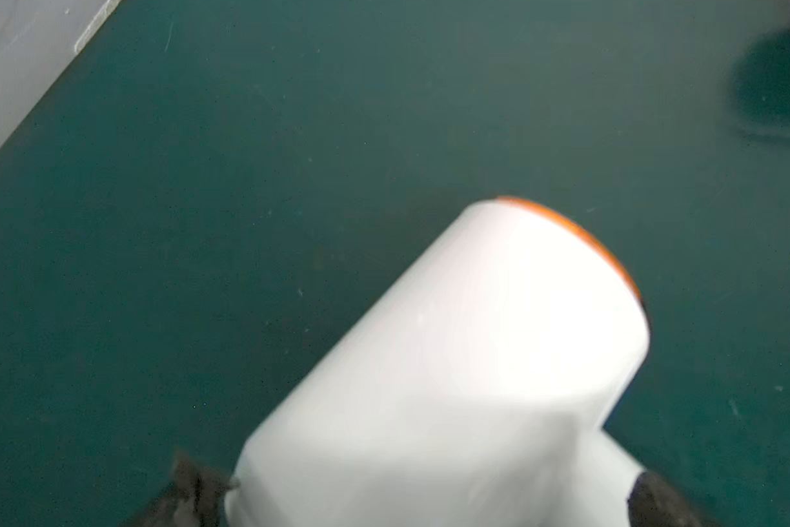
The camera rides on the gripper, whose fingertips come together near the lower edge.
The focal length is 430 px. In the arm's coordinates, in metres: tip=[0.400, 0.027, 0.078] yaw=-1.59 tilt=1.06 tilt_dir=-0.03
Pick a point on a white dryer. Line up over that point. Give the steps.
White dryer: pixel (443, 382)
Where the gripper would land: (420, 497)
Gap right in the image ≈ 0.006 m
Gap up in the image ≈ 0.021 m
Image right, in the arm's axes = (cos(yaw), sin(yaw)) = (cos(-1.59), sin(-1.59)) = (-0.019, -1.000)
Image up, in the arm's axes = (-sin(yaw), cos(yaw)) = (1.000, -0.019)
Move = gap right * image right + gap up * image up = 0.006 * (-0.019, -1.000) + 0.021 * (1.000, -0.019) = (0.021, -0.006) m
Goal = tip + move = (0.400, 0.027) + (0.021, -0.006) = (0.421, 0.021) m
Distance to move = sqrt(0.021^2 + (-0.006)^2) = 0.022 m
Already lined up (within 0.02 m)? 0.022 >= 0.02, so no
